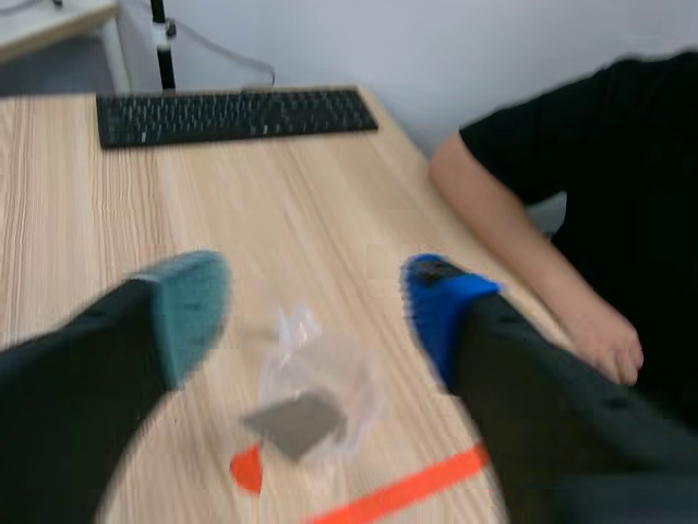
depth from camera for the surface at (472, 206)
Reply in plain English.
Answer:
The surface at (472, 206) is at a depth of 22.6in.
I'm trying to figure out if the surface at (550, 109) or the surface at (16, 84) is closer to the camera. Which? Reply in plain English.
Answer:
Looking at the surface at (550, 109) and the surface at (16, 84), the camera sits closer to the surface at (550, 109).
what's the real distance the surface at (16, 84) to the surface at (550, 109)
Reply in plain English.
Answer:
Going straight from the surface at (16, 84) to the surface at (550, 109) covers 40.6in.
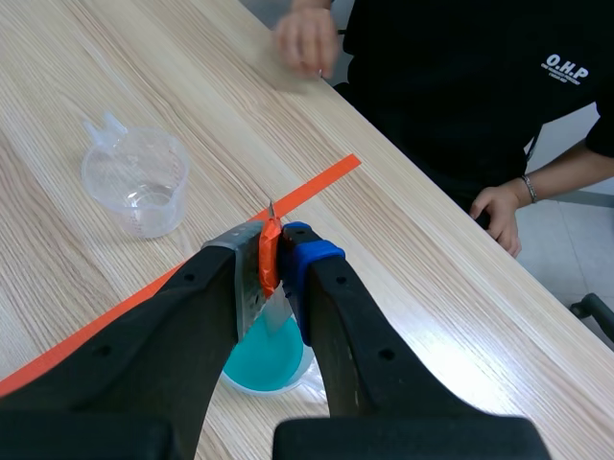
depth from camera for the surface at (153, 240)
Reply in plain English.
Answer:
The surface at (153, 240) is at a depth of 16.2in.
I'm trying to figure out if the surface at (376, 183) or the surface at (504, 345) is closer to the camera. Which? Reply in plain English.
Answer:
Looking at the surface at (376, 183) and the surface at (504, 345), the camera sits closer to the surface at (504, 345).
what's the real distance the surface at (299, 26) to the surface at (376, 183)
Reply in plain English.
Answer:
Going straight from the surface at (299, 26) to the surface at (376, 183) covers 9.2in.
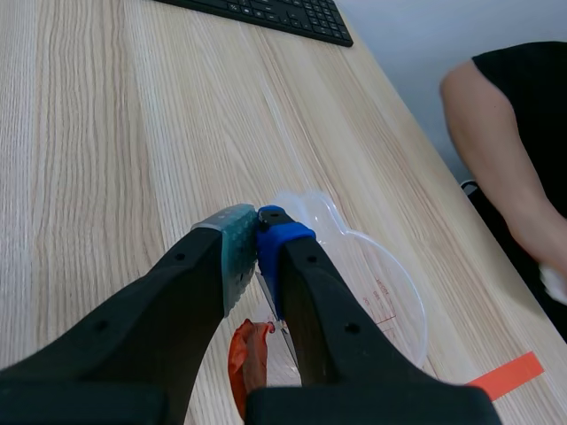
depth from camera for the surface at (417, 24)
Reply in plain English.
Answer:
The surface at (417, 24) is at a depth of 24.6in.
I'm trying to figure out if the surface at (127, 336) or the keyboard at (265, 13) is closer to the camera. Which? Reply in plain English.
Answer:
Looking at the surface at (127, 336) and the keyboard at (265, 13), the camera sits closer to the surface at (127, 336).
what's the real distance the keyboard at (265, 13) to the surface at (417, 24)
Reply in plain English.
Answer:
Going straight from the keyboard at (265, 13) to the surface at (417, 24) covers 12.0in.
